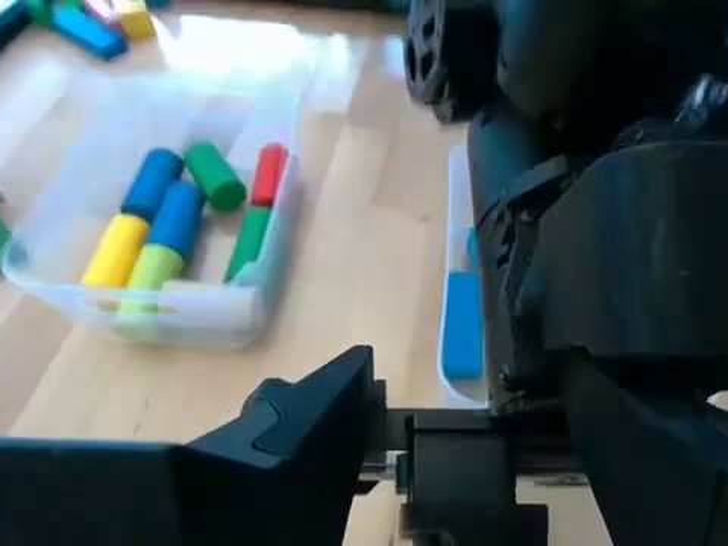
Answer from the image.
The range from the camera to pixel [144, 276] is 35.6 cm.
Out of pixel [216, 81] and pixel [93, 413], closest to the camera is pixel [93, 413].
Out of pixel [595, 381] and pixel [62, 354], closest to the camera is pixel [595, 381].
The 3D distance between pixel [62, 354] and pixel [216, 81] comes to 34.0 cm.
From the viewpoint of this photo, pixel [235, 387] is 33.6 cm away.
The distance separating pixel [595, 381] and pixel [144, 276] is roughly 33.4 cm.
Going straight from pixel [191, 342] to pixel [93, 413] covers 7.4 cm.
